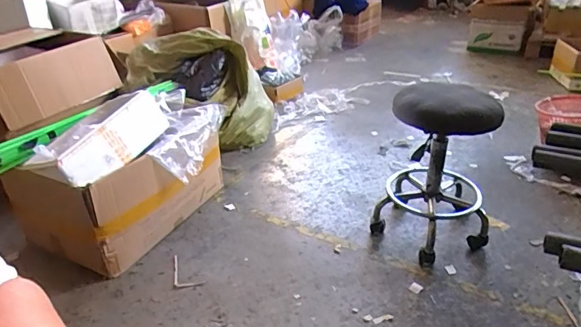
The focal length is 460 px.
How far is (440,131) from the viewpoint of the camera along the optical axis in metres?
1.388

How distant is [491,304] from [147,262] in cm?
107.4

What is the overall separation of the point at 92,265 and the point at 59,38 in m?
0.882

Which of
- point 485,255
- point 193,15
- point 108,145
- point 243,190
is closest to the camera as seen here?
point 108,145

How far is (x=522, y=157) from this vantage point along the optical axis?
2044 millimetres

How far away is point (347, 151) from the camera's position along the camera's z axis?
2148 mm

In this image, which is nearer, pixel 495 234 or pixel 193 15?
pixel 495 234

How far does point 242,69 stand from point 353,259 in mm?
978

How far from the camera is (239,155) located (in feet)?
6.960

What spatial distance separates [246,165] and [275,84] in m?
0.733

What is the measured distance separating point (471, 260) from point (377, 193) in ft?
1.534

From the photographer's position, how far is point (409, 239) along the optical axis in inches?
62.59

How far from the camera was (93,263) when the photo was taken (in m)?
1.456

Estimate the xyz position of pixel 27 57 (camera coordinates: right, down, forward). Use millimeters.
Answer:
(-988, -396, 1713)

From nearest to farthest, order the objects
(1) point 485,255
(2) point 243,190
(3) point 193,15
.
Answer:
(1) point 485,255, (2) point 243,190, (3) point 193,15

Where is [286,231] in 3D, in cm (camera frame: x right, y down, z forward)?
(-1.5, 24.6, 164.6)

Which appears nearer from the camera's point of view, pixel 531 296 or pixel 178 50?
pixel 531 296

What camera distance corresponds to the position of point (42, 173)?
1324 mm

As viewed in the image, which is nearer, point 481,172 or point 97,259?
point 97,259

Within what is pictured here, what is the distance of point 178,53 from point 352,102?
1074mm

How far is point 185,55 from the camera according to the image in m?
1.994

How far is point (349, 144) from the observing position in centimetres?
221.1

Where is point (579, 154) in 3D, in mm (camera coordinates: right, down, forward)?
(256, -8, 405)
